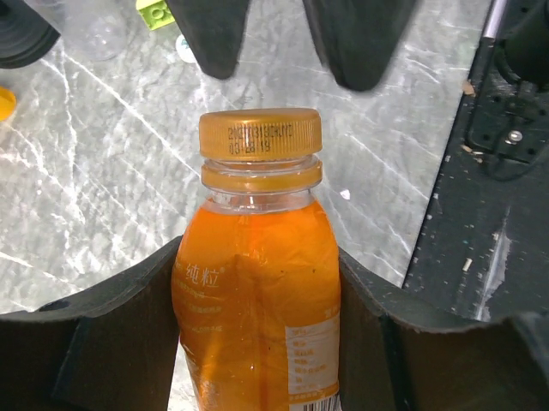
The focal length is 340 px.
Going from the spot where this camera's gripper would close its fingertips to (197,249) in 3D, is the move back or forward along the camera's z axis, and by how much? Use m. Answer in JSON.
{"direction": "back", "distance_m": 0.047}

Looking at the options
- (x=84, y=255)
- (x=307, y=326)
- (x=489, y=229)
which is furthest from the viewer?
(x=84, y=255)

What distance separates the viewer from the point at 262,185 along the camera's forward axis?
9.7 centimetres

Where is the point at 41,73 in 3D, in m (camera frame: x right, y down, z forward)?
(-0.254, -0.148, 0.364)

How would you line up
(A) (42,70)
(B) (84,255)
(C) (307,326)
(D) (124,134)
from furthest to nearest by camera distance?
(A) (42,70) > (D) (124,134) > (B) (84,255) > (C) (307,326)

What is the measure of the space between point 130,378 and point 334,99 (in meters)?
0.31

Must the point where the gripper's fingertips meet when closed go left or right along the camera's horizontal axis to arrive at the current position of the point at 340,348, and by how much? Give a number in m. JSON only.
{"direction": "right", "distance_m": 0.027}

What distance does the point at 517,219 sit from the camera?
11.48 inches

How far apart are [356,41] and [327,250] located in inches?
2.29

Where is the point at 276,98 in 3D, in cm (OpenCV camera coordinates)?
(0.3, -11.0, 33.6)

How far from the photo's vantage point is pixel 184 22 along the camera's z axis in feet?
0.43

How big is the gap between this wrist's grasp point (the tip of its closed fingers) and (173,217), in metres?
0.19

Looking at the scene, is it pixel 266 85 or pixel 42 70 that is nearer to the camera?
pixel 266 85

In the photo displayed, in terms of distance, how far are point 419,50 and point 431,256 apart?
0.677ft

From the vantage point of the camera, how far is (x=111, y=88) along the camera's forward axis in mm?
353

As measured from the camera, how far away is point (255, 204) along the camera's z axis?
10.0 cm

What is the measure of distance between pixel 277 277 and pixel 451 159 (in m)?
0.28

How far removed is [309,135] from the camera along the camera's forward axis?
0.322ft

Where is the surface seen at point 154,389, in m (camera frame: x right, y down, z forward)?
(-0.034, 0.052, 0.094)

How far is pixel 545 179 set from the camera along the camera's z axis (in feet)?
0.97

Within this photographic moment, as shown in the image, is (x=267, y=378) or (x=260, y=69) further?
(x=260, y=69)

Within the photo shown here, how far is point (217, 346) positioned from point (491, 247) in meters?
0.28

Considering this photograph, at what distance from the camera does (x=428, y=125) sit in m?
0.32

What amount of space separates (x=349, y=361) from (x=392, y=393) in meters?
0.03

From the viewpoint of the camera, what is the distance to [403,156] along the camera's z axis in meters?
0.32

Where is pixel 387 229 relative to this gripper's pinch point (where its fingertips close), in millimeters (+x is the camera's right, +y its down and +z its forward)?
(109, 2, 154)

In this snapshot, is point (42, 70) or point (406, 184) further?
point (42, 70)
